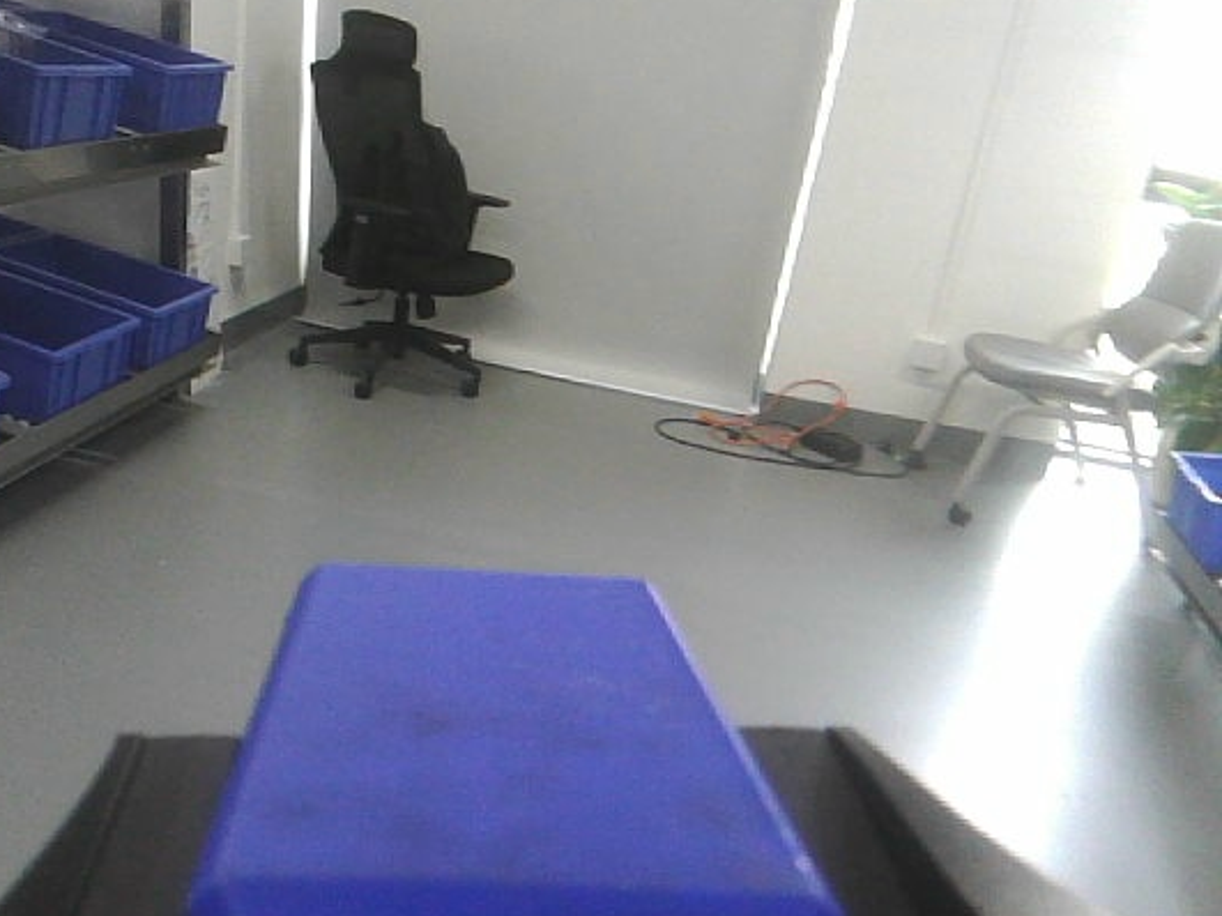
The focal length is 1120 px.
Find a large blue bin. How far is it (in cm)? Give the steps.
Pixel: (502, 859)
Edges: (212, 827), (790, 827)
Apparent size = 790 − 212 = 578 px
Physical size ≈ 3.8 cm
Distance = focal length × physical size / apparent size = 1120 × 3.8 / 578 = 7.4 cm
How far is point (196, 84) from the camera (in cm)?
264.9
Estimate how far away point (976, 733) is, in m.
2.084
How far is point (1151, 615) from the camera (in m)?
2.682
